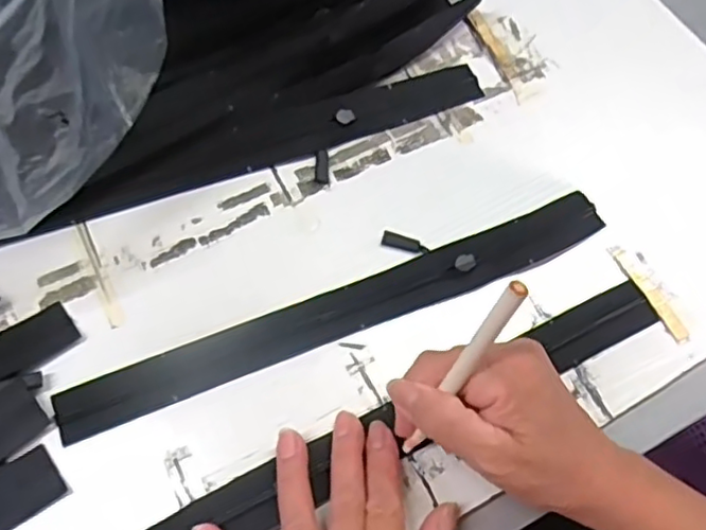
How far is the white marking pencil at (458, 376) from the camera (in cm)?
32.5
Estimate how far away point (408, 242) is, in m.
0.424
